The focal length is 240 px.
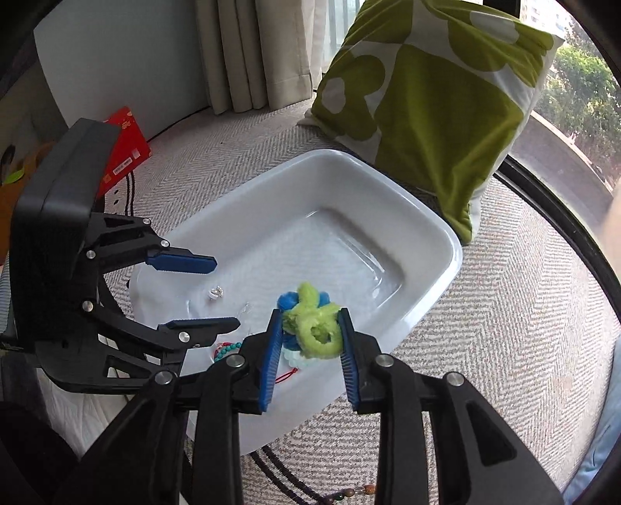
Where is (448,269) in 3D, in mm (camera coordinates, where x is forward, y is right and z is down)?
(176, 119, 10)

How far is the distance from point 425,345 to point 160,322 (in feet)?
0.881

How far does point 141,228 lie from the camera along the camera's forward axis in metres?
0.152

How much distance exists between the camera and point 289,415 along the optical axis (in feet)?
0.431

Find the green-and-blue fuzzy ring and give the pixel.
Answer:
(314, 326)

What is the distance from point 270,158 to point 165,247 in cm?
28.0

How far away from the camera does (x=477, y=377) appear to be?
0.182m

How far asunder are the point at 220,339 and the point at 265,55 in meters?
0.552

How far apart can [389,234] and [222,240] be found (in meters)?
0.186

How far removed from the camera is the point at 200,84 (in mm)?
494

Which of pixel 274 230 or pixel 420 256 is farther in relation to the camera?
pixel 274 230

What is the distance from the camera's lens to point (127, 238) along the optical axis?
0.143 m

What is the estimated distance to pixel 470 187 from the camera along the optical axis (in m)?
0.246

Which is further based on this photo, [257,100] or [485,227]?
[257,100]

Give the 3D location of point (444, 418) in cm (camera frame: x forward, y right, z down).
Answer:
(5.0, 4.1, 4.8)

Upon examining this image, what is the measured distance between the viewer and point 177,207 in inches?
13.48

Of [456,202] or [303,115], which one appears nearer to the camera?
[456,202]

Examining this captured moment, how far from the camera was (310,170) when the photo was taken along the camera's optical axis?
0.891ft
